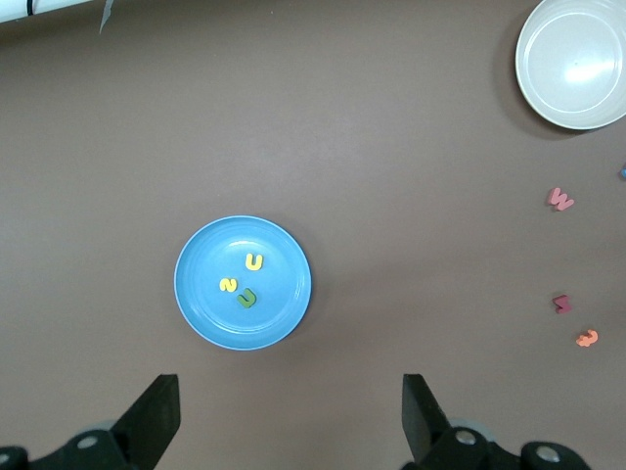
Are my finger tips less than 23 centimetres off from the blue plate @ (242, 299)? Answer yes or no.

no

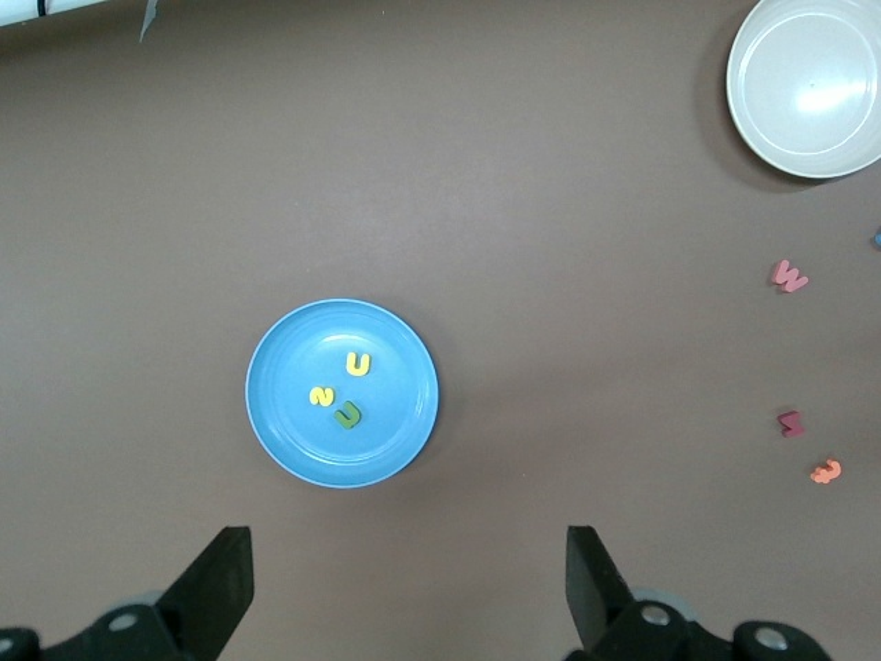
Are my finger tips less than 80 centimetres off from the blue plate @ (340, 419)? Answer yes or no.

yes

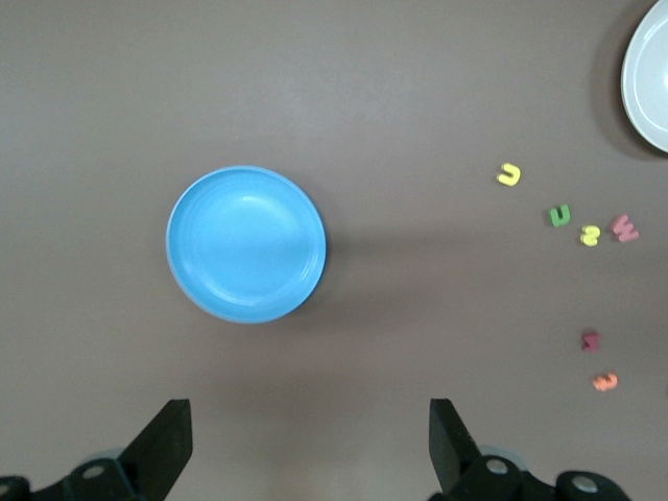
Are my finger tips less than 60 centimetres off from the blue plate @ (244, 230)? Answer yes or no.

yes

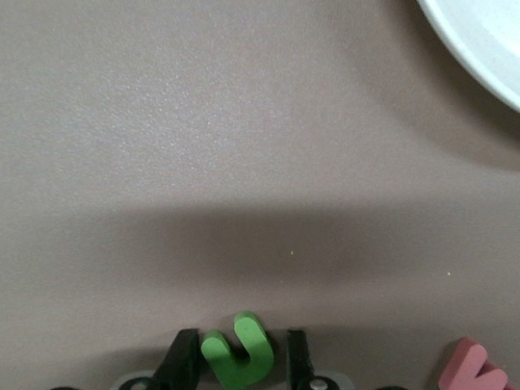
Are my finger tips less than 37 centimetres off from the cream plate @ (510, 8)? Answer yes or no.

yes

